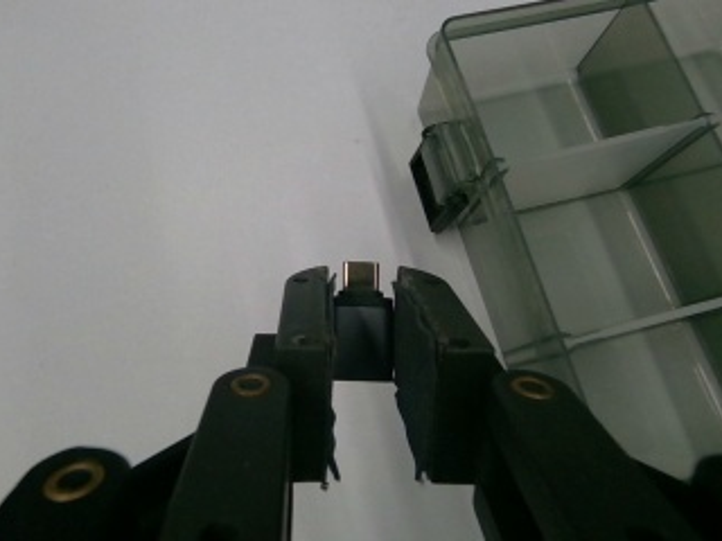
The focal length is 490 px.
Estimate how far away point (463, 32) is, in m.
0.146
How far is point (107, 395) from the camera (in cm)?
15.6
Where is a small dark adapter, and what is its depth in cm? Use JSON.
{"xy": [362, 305], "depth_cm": 9.0}
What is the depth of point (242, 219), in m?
0.173
